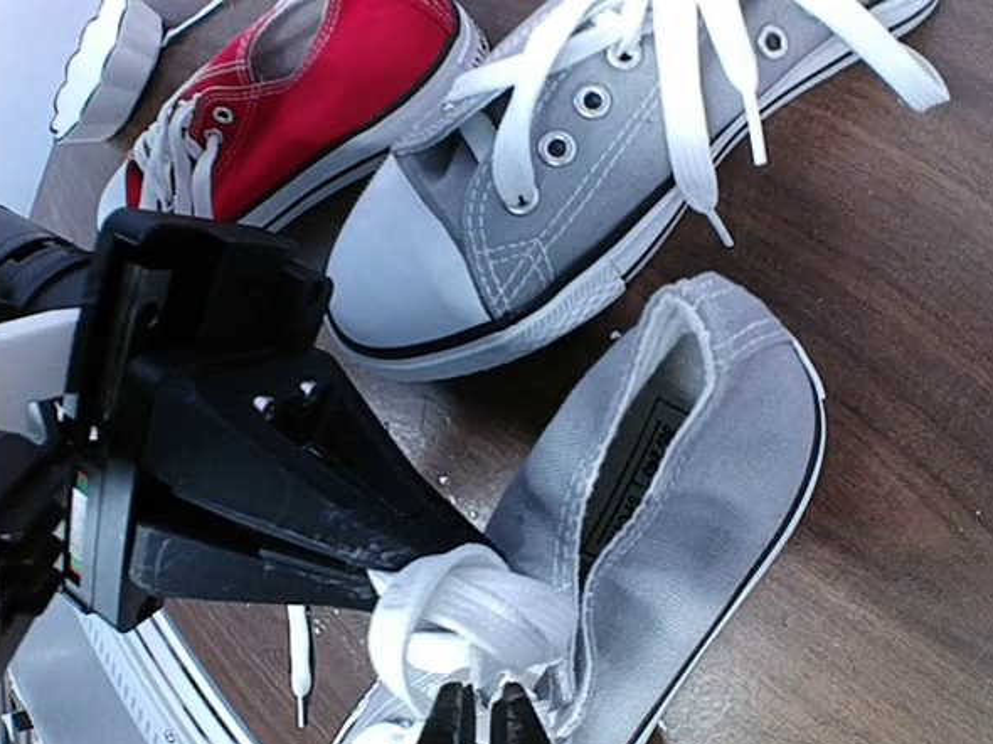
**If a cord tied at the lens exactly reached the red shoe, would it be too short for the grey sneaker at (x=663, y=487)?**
No.

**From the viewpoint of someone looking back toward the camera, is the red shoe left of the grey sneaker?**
No.

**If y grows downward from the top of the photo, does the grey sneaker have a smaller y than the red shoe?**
No.

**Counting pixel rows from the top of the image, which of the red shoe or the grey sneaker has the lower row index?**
The red shoe.

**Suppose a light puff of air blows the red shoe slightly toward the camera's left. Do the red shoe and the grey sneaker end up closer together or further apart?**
Further apart.

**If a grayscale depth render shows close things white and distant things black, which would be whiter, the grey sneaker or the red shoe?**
The grey sneaker.

